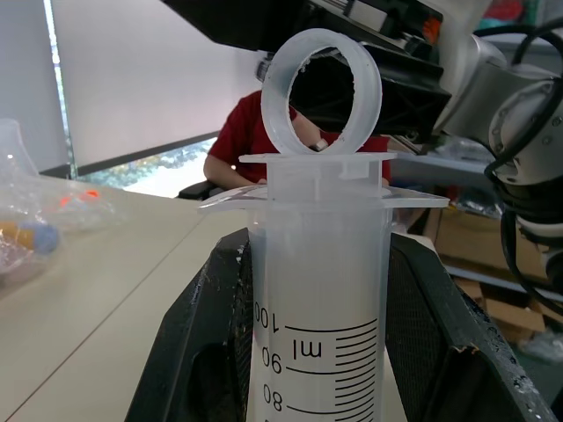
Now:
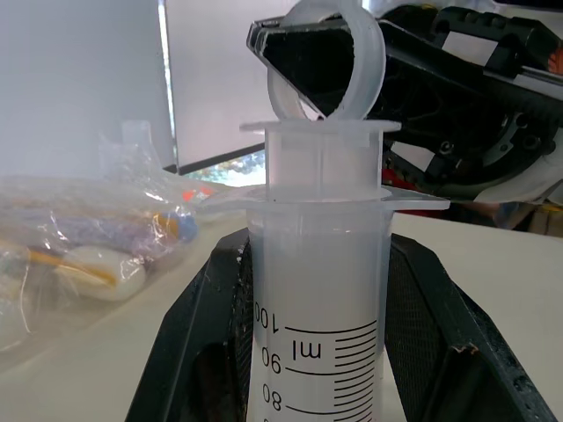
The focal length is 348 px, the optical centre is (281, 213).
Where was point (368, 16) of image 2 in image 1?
moved
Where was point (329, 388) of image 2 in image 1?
moved
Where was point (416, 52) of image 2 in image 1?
moved
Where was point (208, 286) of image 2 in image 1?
on the gripper
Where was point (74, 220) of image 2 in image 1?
out of view
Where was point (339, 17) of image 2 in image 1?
moved
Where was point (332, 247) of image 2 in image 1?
moved
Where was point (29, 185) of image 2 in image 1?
out of view
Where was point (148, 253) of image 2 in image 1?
out of view
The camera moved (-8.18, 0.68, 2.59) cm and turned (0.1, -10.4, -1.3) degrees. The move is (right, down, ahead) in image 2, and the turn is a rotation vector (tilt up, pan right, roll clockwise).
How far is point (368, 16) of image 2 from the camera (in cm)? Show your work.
Same point in image 1: it moved, so can't triangulate
Depth ≈ 8.1 cm
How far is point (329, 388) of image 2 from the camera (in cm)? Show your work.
Same point in image 1: it moved, so can't triangulate
Depth ≈ 8.4 cm
